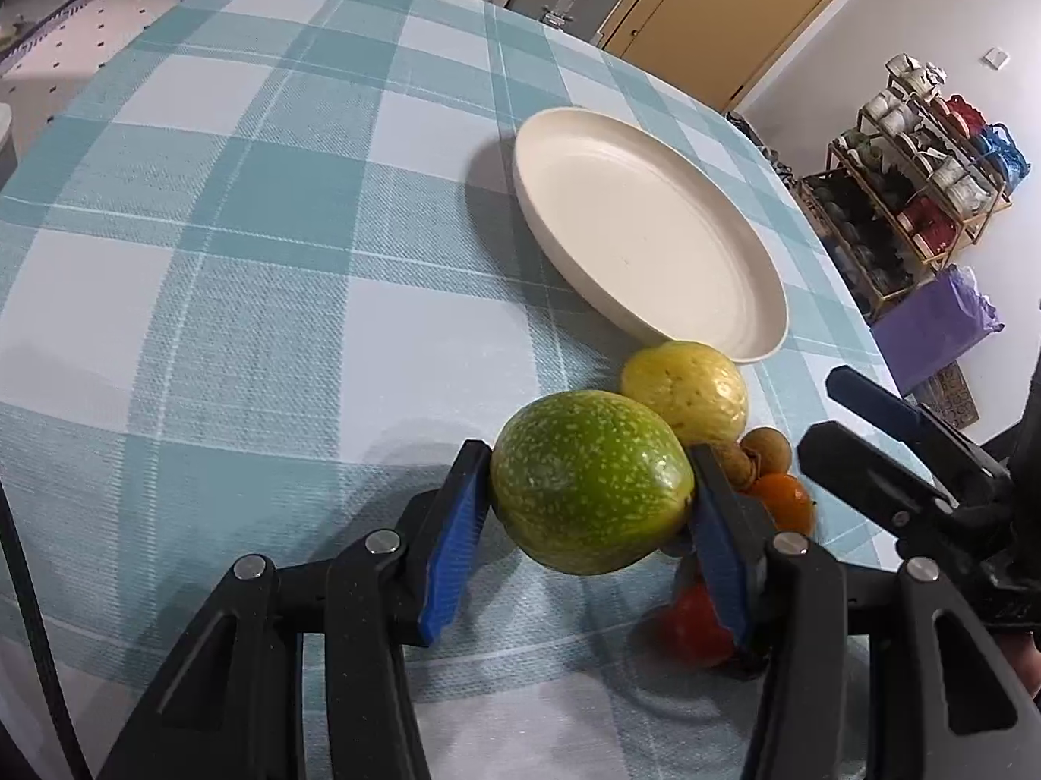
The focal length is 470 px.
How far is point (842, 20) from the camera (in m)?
2.061
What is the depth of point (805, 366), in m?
0.363
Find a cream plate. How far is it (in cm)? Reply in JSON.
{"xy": [622, 213], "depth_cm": 31.8}
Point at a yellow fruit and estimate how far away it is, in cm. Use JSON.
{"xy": [689, 385], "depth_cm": 18.0}
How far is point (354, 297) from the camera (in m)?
0.181
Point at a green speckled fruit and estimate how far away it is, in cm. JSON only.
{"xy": [592, 480], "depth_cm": 9.5}
